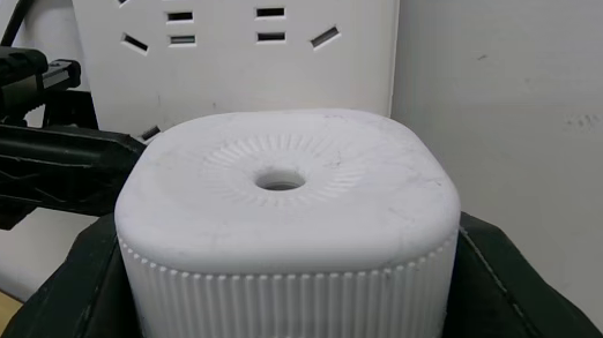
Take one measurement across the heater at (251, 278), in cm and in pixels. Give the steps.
Physical size ~ 5.1 cm
Edges: (128, 278), (451, 278)
Size in the image = 451 - 128 = 323 px
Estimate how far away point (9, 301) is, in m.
0.418
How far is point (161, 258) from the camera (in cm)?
6.4
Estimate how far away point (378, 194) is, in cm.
7.1
